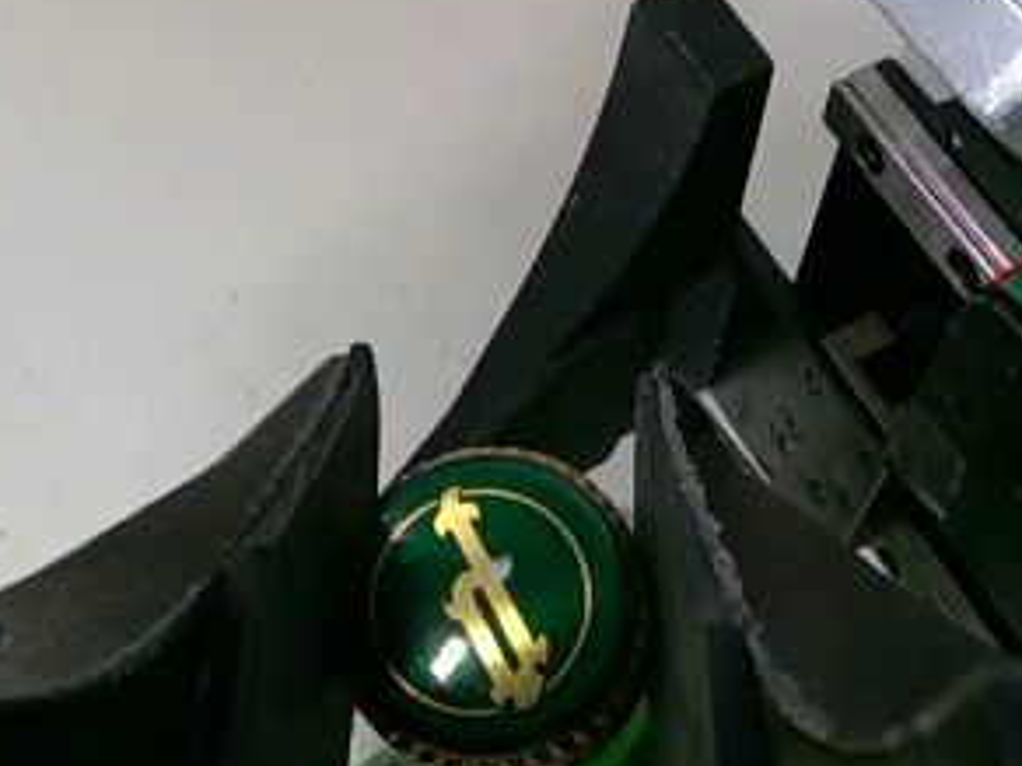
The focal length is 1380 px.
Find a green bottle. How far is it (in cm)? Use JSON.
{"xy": [498, 645], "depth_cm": 11.5}
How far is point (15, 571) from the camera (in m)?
0.50
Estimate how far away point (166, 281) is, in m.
0.55
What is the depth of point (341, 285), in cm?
55.5
